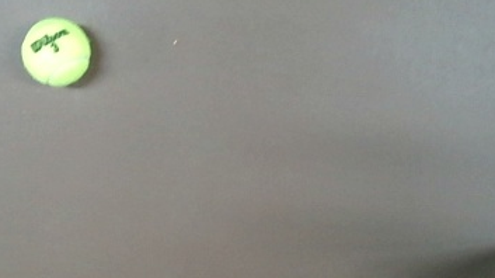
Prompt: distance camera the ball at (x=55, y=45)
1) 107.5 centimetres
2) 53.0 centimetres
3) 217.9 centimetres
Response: 2) 53.0 centimetres

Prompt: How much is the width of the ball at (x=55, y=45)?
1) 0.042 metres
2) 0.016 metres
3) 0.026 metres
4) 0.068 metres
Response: 4) 0.068 metres

